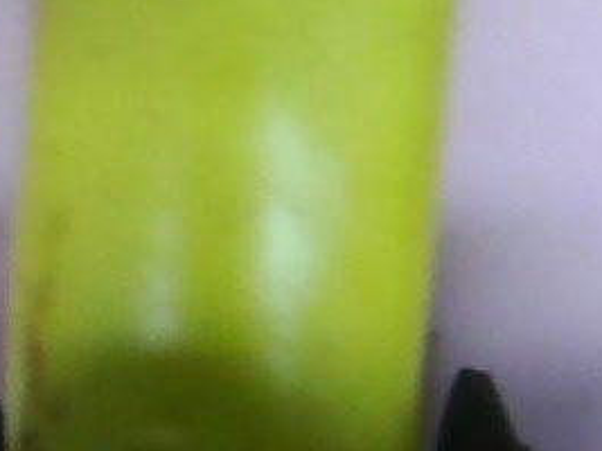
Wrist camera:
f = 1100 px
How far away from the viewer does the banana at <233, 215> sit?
9.0 centimetres.
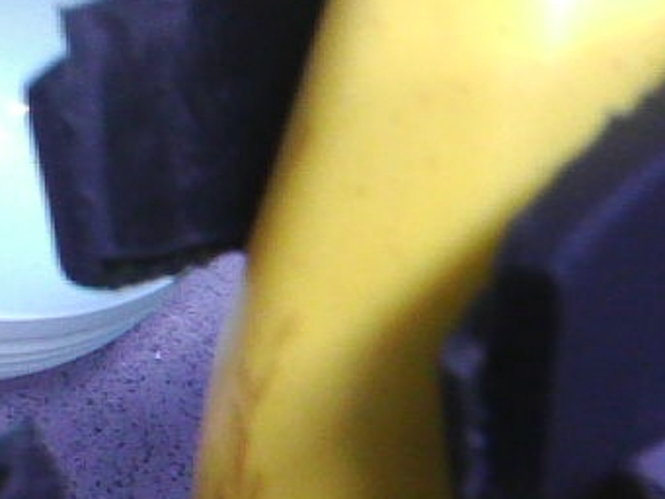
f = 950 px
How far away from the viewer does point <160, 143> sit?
8.1 centimetres.
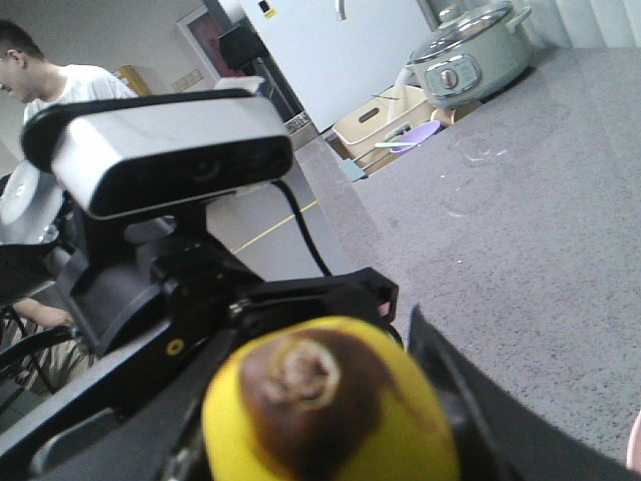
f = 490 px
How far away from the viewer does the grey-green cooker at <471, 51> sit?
103.6 centimetres.
